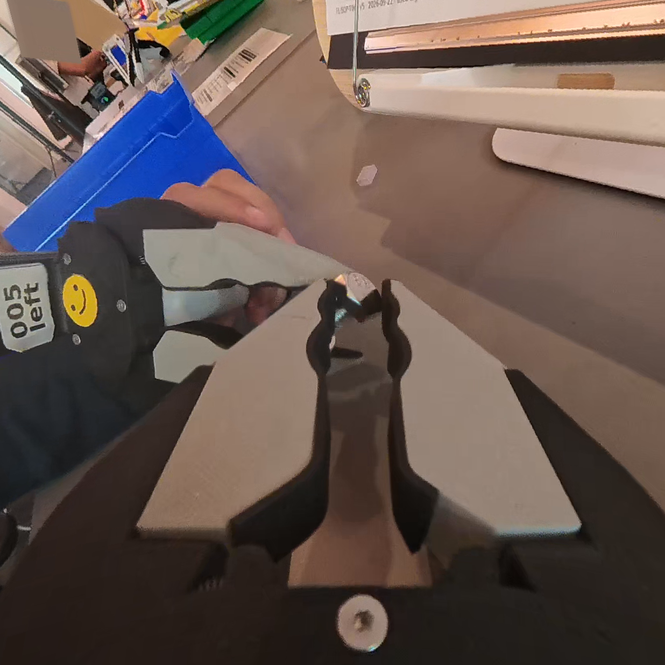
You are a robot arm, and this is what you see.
Of the point at <252, 258> and the point at <44, 347>, the camera is farther from the point at <44, 347>.
From the lens, the point at <171, 301> is about 21.2 cm away.
In this photo, of the point at <268, 442> and the point at <437, 216>, the more distant one is the point at <437, 216>.
